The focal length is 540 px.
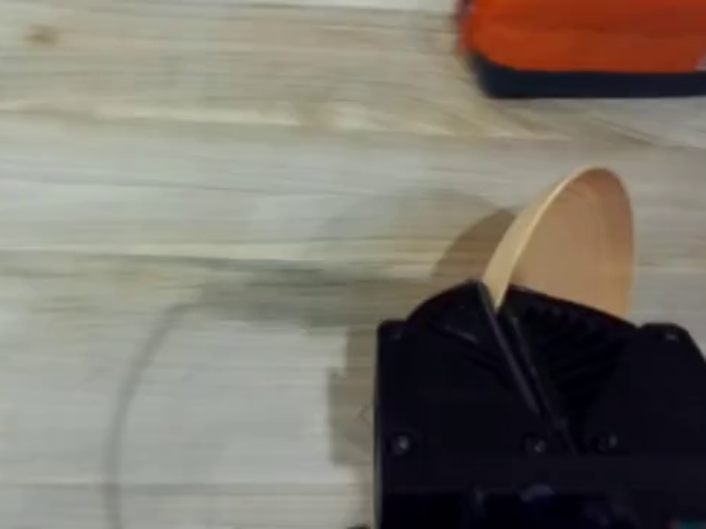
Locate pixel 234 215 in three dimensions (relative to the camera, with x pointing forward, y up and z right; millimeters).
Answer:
(366, 33, -80)

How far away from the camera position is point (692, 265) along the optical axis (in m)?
0.368

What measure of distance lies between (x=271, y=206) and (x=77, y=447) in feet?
0.630

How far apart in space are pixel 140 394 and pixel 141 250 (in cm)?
9.3

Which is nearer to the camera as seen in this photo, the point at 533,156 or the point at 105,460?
the point at 105,460

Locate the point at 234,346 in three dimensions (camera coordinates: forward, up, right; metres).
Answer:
(0.345, -0.052, -0.076)

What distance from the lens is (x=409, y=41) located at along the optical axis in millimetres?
402

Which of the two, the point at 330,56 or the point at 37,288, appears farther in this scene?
the point at 330,56

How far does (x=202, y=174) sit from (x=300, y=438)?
0.189 m

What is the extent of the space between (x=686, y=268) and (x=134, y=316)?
375 millimetres

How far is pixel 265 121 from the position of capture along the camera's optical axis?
0.384 m

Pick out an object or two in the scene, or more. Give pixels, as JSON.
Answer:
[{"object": "plate", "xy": [569, 243]}]

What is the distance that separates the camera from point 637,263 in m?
0.368

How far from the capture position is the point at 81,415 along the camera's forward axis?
1.092 feet

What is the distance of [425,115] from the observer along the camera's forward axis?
38.8cm

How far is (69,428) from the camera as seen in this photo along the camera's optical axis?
1.085 feet

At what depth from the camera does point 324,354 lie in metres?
0.345
